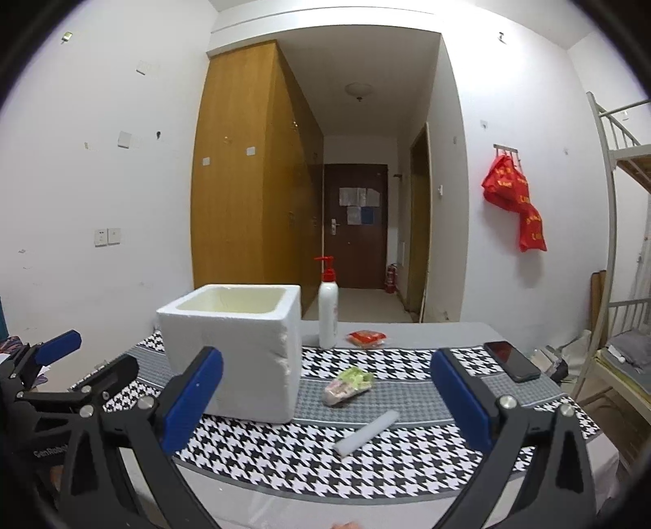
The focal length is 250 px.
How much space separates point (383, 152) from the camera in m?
3.61

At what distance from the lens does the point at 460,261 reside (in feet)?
4.56

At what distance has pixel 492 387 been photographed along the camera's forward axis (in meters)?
0.34

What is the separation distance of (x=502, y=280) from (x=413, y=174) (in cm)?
181.2

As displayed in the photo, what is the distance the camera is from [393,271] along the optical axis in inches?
149.47

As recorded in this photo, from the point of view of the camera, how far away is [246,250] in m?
1.56

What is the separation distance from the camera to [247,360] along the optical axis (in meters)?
0.27

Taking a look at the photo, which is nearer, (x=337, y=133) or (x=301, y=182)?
(x=301, y=182)

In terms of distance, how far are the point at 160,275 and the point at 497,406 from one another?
5.405ft

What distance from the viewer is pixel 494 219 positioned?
121.3 cm

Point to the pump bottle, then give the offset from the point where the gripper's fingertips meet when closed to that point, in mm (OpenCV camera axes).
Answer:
[328, 313], offset (3, 39, 381)

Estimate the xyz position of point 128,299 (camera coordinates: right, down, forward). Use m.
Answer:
(-1.064, 0.119, 1.029)

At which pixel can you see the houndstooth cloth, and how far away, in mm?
(285, 452), 246 mm

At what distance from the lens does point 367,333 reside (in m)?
0.55

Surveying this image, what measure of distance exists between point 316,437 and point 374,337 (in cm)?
28.9

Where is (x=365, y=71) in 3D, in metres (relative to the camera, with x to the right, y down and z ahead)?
(0.374, -1.969, 1.761)

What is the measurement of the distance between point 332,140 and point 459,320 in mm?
3503

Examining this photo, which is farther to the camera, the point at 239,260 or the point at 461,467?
the point at 239,260

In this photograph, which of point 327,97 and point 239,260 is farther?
point 327,97
